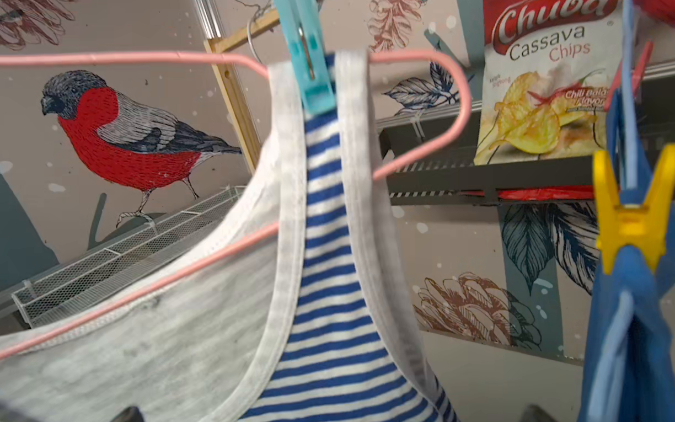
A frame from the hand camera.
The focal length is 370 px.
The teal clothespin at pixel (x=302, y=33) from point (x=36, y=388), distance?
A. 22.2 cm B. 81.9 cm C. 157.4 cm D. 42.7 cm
A
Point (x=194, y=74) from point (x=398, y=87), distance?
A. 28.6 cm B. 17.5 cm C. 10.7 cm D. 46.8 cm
D
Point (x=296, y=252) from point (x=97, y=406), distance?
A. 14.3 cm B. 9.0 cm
A
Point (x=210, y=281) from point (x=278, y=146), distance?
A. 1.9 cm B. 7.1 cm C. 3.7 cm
B
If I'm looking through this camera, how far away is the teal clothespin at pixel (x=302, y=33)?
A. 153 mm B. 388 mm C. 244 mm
A
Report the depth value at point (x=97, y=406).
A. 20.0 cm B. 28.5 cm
A
